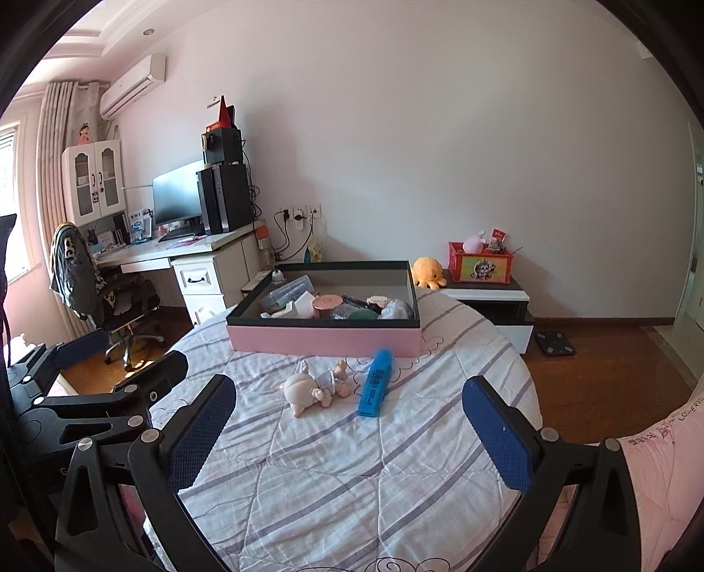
closer: the spot at (x=155, y=420) or the spot at (x=331, y=207)	The spot at (x=155, y=420).
nearer of the spot at (x=250, y=393) and the spot at (x=357, y=210)	The spot at (x=250, y=393).
the spot at (x=140, y=251) distance to camera	1.39 meters.
the spot at (x=360, y=125) depth (from camera)	1.25 meters.
the spot at (x=362, y=77) z distance from camera	1.12 meters.
